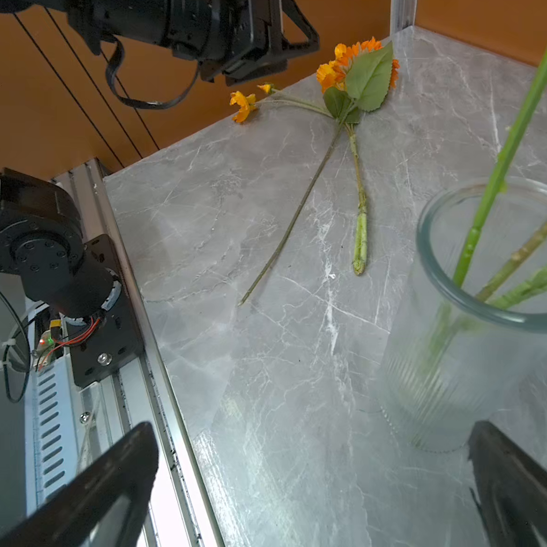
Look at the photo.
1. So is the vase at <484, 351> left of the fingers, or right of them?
Horizontally, the vase at <484, 351> is offset from the gripper to the right.
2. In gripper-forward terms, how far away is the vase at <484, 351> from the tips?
Looking down the gripper's axis, the fingertips are behind the vase at <484, 351> by 3.1cm.
